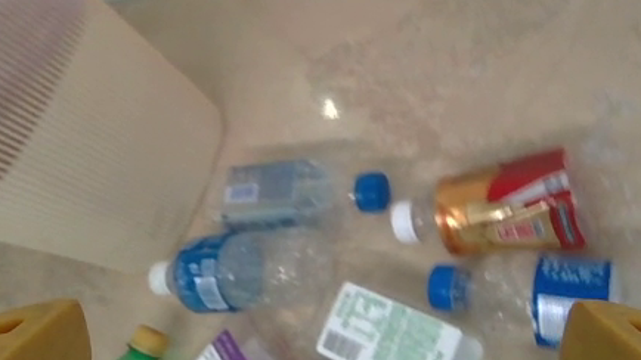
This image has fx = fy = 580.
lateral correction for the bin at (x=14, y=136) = left
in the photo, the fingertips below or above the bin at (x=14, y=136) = below
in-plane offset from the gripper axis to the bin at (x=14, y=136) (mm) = 220 left and 124 down
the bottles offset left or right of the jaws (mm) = 48 right
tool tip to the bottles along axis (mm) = 211
